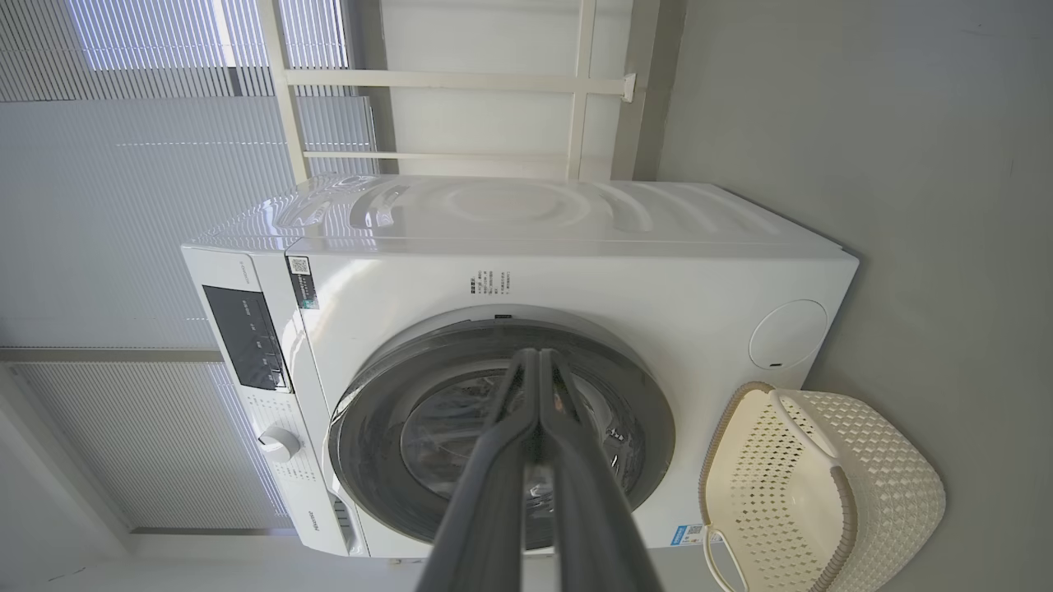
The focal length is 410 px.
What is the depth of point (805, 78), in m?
0.593
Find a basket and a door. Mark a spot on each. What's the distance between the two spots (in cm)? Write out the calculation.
Basket: at (897, 485), depth ≈ 35.3 cm
Door: at (633, 402), depth ≈ 48.7 cm
Offset in the image plane ≈ 21.1 cm
Depth offset = 48.7 - 35.3 = 13.4 cm
Straight-line distance = √(offset in the image plane² + depth offset²) = √(21.1² + 13.4²) = 25.0 cm
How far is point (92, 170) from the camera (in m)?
1.167
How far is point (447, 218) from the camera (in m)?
0.527
